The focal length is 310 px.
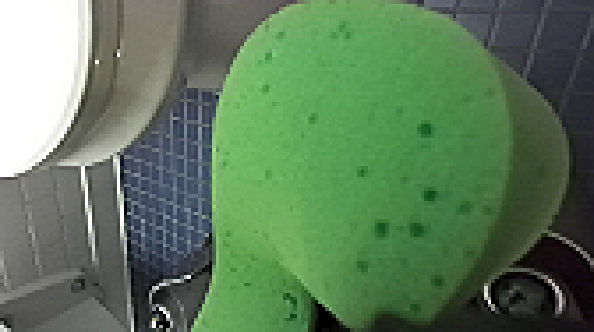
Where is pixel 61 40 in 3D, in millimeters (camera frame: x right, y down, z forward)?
(-153, -87, 207)

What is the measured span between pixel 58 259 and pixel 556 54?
4.145 feet

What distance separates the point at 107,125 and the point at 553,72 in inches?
22.30

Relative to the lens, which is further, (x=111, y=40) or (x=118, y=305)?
(x=118, y=305)

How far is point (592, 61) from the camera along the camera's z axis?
0.41 meters

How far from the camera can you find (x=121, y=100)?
243mm

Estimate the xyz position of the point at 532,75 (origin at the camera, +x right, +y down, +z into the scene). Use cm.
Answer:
(35.6, -13.6, 44.8)

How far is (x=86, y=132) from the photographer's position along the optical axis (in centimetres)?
25.3

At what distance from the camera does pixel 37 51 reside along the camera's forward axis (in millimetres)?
223

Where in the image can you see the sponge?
[373, 160]

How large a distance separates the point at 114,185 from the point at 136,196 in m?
0.10

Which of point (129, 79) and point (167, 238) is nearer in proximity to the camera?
point (129, 79)

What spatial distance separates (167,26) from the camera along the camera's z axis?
22.2 cm

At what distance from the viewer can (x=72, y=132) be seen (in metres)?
0.24

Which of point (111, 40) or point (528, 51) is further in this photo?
point (528, 51)

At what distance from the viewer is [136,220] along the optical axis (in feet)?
3.44

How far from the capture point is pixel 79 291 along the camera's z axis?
99.7cm

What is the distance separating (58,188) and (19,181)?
0.10 metres
